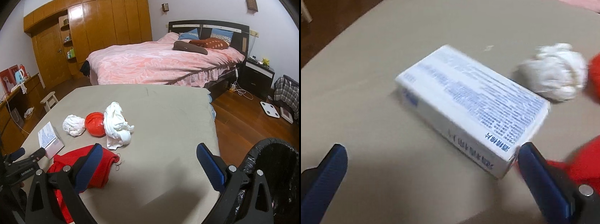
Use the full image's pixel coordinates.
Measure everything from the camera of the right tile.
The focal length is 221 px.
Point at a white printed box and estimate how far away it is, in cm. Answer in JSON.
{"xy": [472, 104], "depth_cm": 13.9}
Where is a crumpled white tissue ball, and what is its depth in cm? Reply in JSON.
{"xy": [554, 71], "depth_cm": 15.8}
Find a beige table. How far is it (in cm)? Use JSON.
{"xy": [347, 111], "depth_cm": 18.4}
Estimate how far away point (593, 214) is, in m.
0.048
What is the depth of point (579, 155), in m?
0.122
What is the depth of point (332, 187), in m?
0.085
